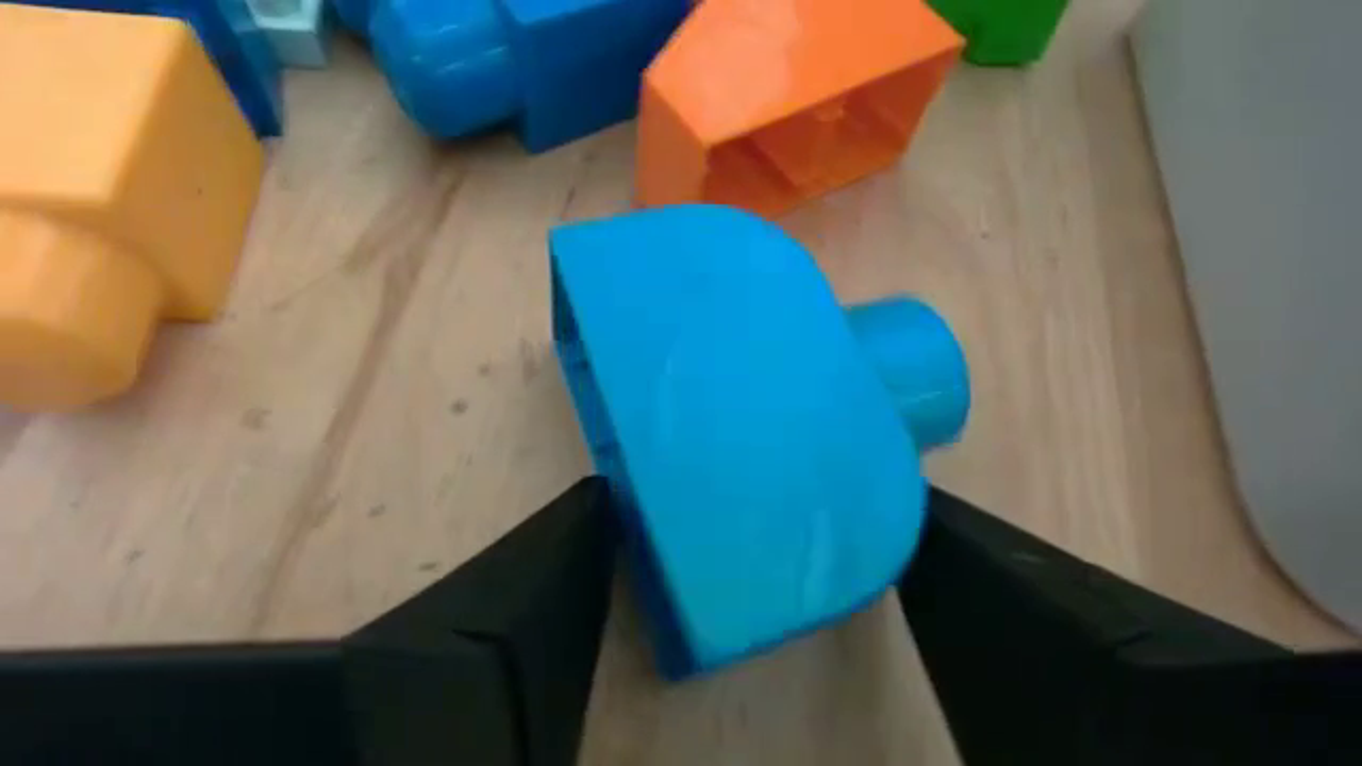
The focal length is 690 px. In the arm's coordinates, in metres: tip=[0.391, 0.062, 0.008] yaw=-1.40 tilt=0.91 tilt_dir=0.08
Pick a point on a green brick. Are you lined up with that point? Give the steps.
Green brick: pixel (990, 32)
Going straight down, the gripper lands at: (751, 503)
Error right in the picture ~ 0.063 m
Error up in the picture ~ 0.122 m
Picture right, in the arm's axes = (cos(yaw), sin(yaw)) = (cos(-1.40), sin(-1.40)) = (0.170, -0.985)
Picture up, in the arm's axes = (-sin(yaw), cos(yaw)) = (0.985, 0.170)
Move = error right * picture right + error up * picture up = 0.063 * (0.170, -0.985) + 0.122 * (0.985, 0.170) = (0.131, -0.041) m
Goal = tip + move = (0.391, 0.062) + (0.131, -0.041) = (0.522, 0.021) m
Distance to move = sqrt(0.131**2 + (-0.041)**2) = 0.137 m
Lined up (within 0.02 m)? 0.137 >= 0.02, so no
